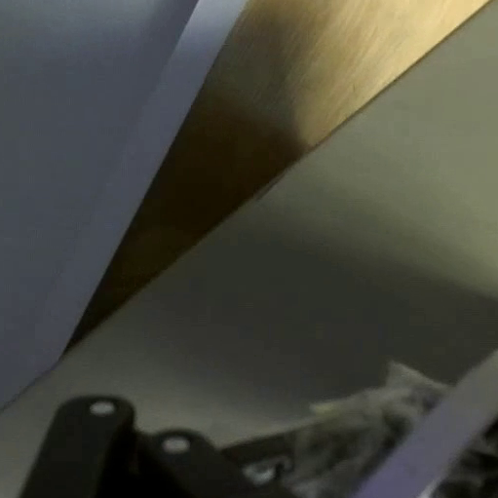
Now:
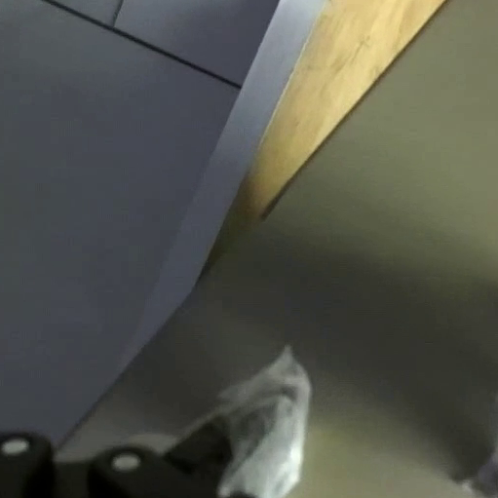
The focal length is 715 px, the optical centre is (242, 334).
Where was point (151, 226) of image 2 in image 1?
[165, 28]
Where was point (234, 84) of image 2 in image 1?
out of view
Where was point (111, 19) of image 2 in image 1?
out of view
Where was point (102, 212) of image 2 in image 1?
[111, 15]
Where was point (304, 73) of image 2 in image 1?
out of view
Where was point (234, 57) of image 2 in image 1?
out of view
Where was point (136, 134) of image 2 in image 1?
out of view
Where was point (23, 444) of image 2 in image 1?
on the gripper
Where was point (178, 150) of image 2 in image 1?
out of view
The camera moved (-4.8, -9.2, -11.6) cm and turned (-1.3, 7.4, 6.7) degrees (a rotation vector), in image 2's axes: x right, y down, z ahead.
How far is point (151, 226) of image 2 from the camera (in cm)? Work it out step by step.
In image 1: (165, 28)
Lens distortion: small
With the camera's turn undone = (165, 28) rotated by (1.3, -7.4, -6.7) degrees = (31, 17)
Disparity in y = 17 - 226 = -209 px
Pixels from centre = 17 - 334 = -317 px
Depth = (focal length * move down - pixels from centre * move ahead) / disparity = (715 * (-9.2) - (-317) * (-11.6)) / (-209) = (-6578 - 3677.2) / (-209) = -10255.2 / (-209) = 49.1 cm
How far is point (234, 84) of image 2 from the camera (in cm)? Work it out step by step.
In image 1: out of view, so can't triangulate
Depth by eye ≈ 46.1 cm
